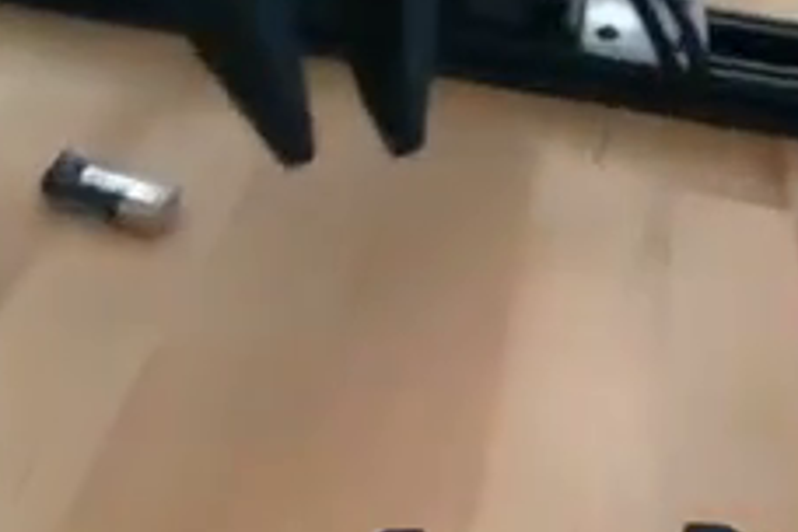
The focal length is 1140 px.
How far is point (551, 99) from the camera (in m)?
0.454
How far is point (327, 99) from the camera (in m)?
0.433
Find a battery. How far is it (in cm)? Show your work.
Pixel: (89, 190)
Endpoints: (48, 173), (173, 218)
Apparent span = √((173 - 48)² + (218 - 173)²) = 133 px
Actual span ≈ 4.2 cm
Distance = focal length × actual span / apparent span = 1140 × 4.2 / 133 = 36.0 cm
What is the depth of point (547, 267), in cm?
36.2
